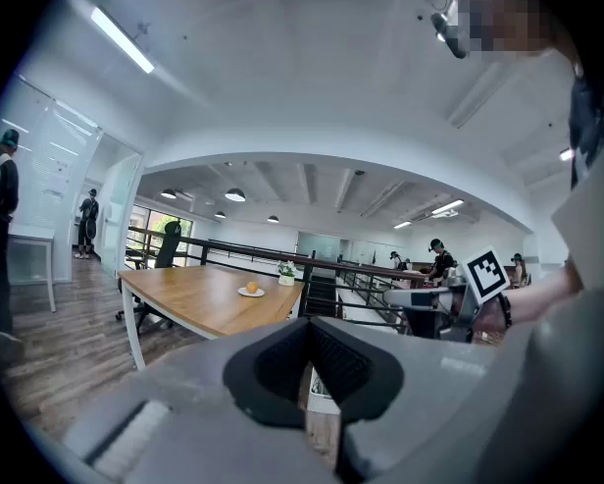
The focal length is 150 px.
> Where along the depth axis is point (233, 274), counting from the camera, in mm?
Looks like 1175 millimeters.
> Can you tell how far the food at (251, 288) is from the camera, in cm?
The depth is 78.8 centimeters.
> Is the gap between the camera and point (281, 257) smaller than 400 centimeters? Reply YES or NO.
YES.
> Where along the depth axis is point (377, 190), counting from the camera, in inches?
That's 165.6 inches.
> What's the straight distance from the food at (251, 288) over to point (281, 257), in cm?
Close to 65.2 centimeters.
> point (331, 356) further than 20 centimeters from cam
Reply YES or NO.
NO.
